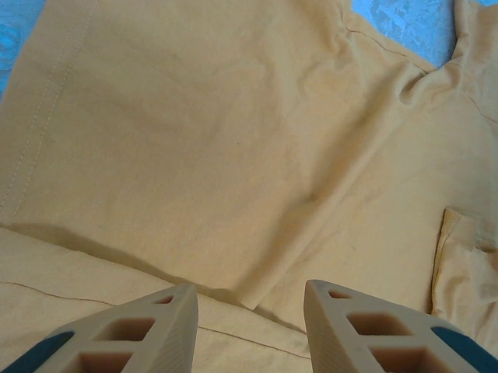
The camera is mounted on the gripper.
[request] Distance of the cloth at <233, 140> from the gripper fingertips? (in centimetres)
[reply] 13.3
